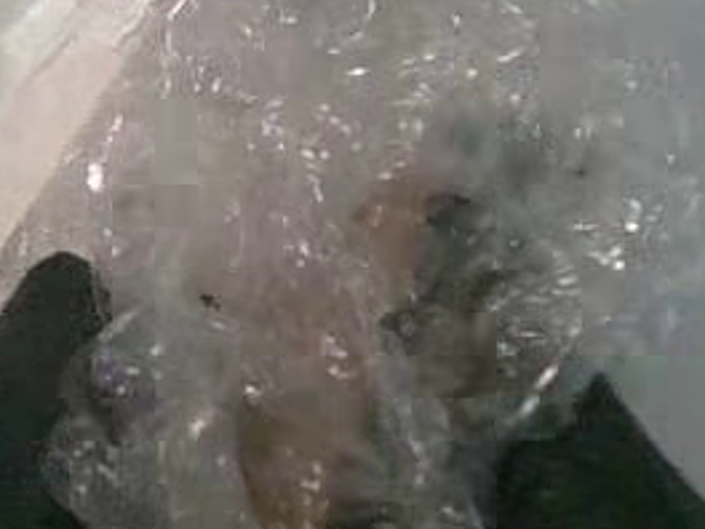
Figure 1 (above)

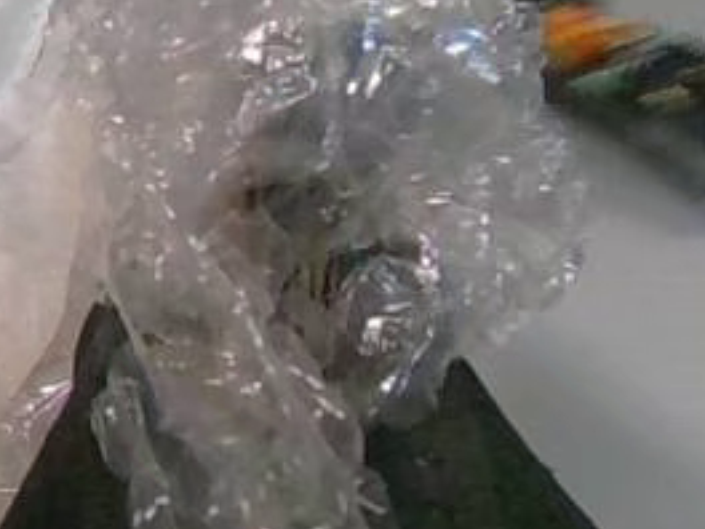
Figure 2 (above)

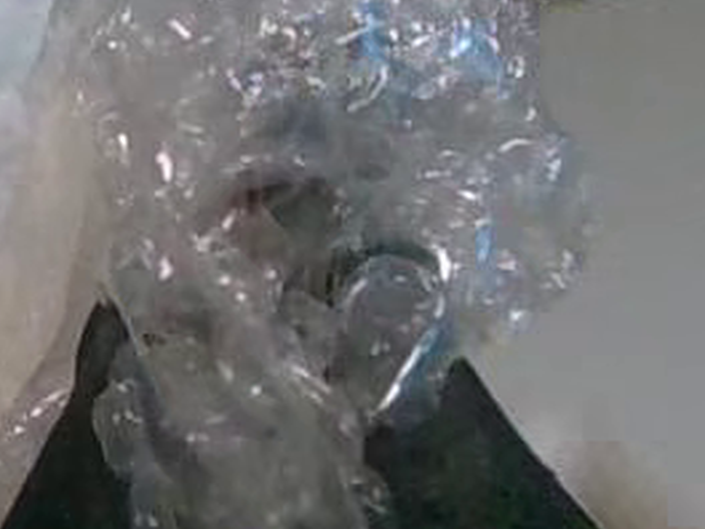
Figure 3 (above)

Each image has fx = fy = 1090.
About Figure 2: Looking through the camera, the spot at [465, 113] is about 83 mm away.
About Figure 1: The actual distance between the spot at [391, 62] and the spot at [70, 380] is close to 38 mm.
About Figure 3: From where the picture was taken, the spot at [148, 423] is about 66 mm away.
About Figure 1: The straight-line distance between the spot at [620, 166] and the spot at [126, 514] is 48 mm.
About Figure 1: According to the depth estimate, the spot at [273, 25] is 97 mm from the camera.
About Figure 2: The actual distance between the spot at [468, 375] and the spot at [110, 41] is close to 36 mm.
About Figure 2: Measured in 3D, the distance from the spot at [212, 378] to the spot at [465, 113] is 29 mm.
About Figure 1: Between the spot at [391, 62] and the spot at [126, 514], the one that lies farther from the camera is the spot at [391, 62].
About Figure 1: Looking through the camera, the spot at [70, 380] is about 76 mm away.
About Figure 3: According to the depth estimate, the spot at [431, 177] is 76 mm from the camera.
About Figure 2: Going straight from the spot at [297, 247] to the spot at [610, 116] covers 251 mm.
